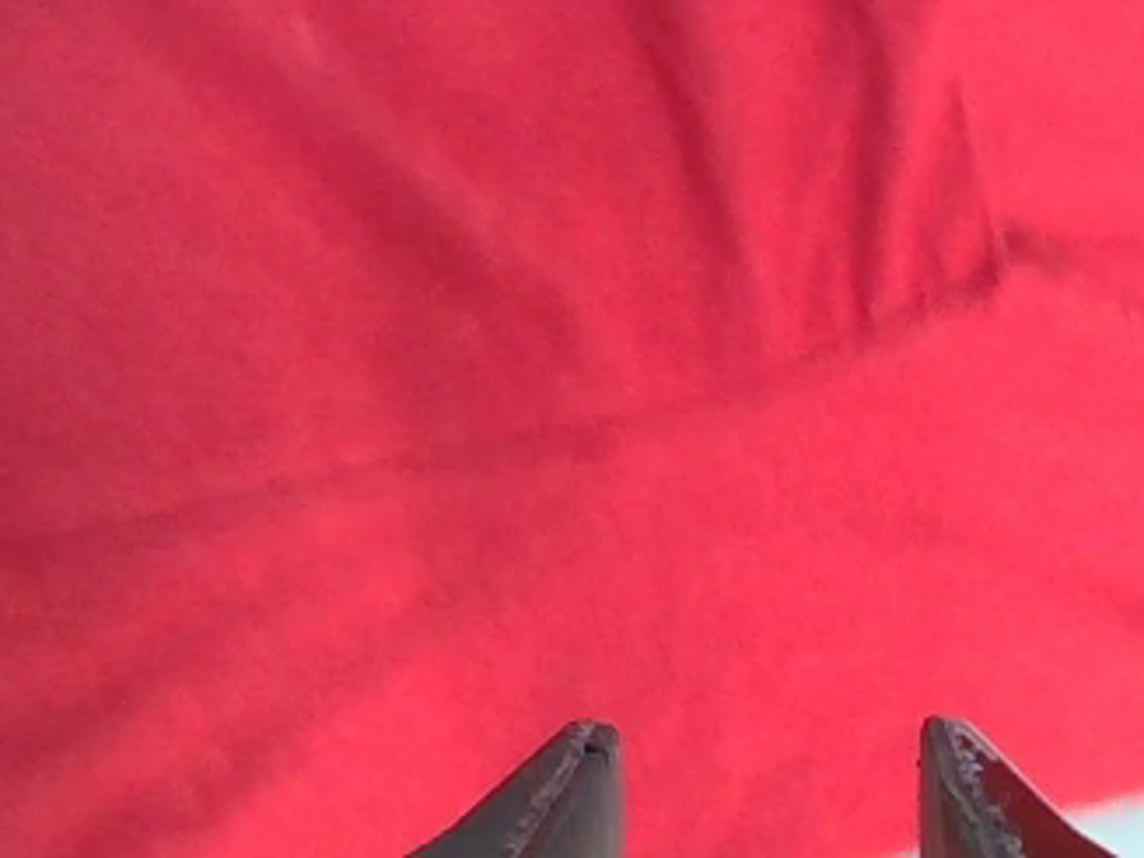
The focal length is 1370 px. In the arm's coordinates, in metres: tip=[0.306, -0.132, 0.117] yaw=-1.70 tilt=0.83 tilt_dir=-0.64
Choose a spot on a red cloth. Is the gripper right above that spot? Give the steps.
Red cloth: at (323, 264)
Where the gripper would land: (506, 609)
Offset right in the image ≈ -0.028 m
Offset up in the image ≈ 0.057 m
Image right, in the arm's axes = (cos(yaw), sin(yaw)) = (cos(-1.70), sin(-1.70)) = (-0.129, -0.992)
Image up, in the arm's axes = (-sin(yaw), cos(yaw)) = (0.992, -0.129)
Move = offset right × image right + offset up × image up = -0.028 × (-0.129, -0.992) + 0.057 × (0.992, -0.129) = (0.060, 0.020) m
Target = tip + move = (0.306, -0.132) + (0.060, 0.020) = (0.366, -0.112) m
Length of the move = √(0.060² + 0.020²) = 0.063 m
Lined up (within 0.02 m)? 0.063 ≥ 0.02, so no
